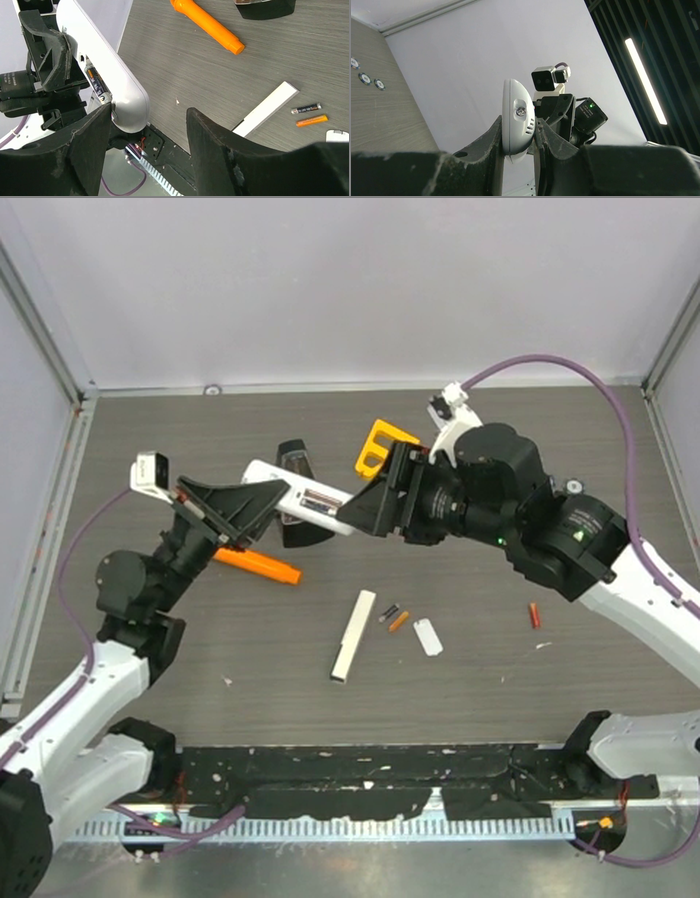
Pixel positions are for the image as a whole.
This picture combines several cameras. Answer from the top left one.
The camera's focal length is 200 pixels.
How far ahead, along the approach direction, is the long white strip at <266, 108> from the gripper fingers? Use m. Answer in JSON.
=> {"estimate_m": 0.120}
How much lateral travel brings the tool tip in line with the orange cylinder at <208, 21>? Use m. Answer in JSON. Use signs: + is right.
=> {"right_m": 0.127}
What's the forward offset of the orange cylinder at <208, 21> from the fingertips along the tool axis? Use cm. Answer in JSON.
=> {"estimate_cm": 32.0}
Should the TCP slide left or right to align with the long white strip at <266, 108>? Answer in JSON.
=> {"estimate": "right"}
